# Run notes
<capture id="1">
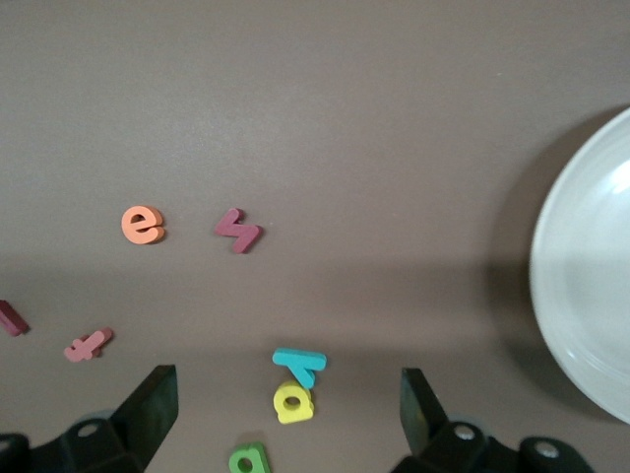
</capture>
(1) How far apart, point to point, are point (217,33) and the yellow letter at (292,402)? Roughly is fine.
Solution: 25 centimetres.
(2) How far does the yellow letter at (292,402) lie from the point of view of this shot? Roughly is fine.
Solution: 26 centimetres.
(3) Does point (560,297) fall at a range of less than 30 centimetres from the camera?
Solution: Yes.
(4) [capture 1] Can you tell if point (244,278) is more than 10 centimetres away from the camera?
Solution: Yes.
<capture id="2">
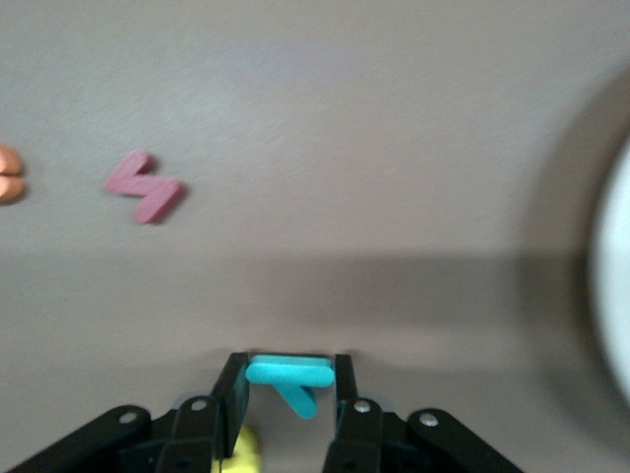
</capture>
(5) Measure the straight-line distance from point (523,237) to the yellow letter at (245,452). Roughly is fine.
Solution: 15 centimetres.
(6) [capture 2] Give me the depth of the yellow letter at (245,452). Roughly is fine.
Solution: 16 centimetres.
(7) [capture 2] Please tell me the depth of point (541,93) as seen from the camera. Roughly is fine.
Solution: 16 centimetres.
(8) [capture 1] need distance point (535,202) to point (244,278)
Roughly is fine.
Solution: 19 centimetres.
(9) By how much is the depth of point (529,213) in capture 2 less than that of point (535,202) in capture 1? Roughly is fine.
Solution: 7 centimetres.
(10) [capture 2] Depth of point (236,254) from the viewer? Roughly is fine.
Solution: 16 centimetres.
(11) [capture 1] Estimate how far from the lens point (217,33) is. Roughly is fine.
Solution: 24 centimetres.
